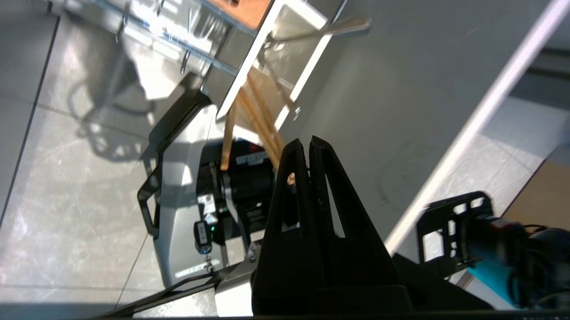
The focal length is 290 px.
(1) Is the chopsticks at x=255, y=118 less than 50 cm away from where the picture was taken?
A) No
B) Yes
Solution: B) Yes
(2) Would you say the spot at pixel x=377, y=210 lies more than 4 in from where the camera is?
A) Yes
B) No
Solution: A) Yes
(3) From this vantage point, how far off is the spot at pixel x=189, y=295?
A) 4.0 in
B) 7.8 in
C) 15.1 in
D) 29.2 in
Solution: C) 15.1 in
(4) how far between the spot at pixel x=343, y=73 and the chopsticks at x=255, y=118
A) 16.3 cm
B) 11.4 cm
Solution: B) 11.4 cm
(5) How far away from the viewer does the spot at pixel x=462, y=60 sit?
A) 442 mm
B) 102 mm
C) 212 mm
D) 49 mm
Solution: C) 212 mm
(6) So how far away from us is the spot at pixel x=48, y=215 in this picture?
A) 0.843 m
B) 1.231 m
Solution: A) 0.843 m
